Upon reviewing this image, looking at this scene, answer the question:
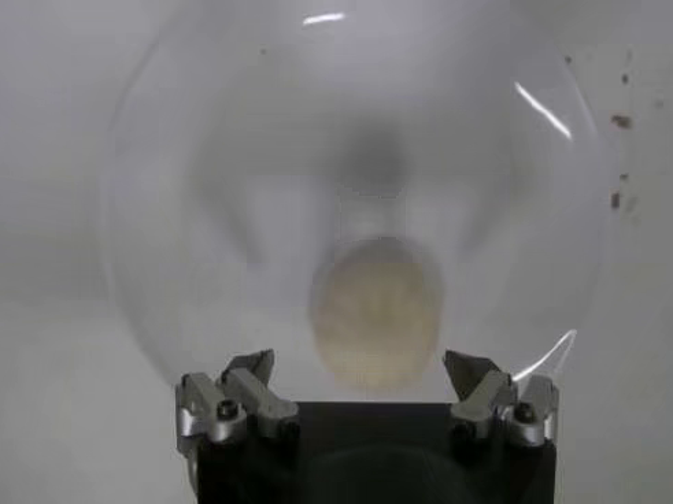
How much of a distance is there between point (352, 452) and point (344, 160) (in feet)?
0.646

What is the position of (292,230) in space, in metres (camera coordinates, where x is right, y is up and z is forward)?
(-0.028, 0.014, 0.293)

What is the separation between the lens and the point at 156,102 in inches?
10.64

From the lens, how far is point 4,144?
0.916ft

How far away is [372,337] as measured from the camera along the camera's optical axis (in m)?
0.298

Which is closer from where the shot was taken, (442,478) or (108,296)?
(442,478)

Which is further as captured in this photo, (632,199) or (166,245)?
(632,199)

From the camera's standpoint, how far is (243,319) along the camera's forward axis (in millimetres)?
290

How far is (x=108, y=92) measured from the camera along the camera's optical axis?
0.931ft

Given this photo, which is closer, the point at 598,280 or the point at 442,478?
the point at 442,478

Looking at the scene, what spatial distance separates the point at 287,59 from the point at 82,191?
5.96 inches

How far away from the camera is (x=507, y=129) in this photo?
29.9cm

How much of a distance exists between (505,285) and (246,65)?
0.220 meters

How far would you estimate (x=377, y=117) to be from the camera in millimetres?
295

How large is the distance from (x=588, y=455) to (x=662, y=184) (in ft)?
0.655

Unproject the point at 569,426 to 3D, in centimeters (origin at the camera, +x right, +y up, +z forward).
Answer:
(16.5, -12.4, 31.7)

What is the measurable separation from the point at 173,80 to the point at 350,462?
0.238m

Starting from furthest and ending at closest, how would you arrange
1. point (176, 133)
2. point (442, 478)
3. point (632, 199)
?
point (632, 199) > point (176, 133) > point (442, 478)

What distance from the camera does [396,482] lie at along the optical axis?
0.123 meters

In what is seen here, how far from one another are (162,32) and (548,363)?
331 millimetres

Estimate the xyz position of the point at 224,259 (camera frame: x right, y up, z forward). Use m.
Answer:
(-0.071, -0.005, 0.288)

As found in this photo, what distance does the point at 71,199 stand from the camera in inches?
11.15

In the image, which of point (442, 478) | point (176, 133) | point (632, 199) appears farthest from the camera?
point (632, 199)
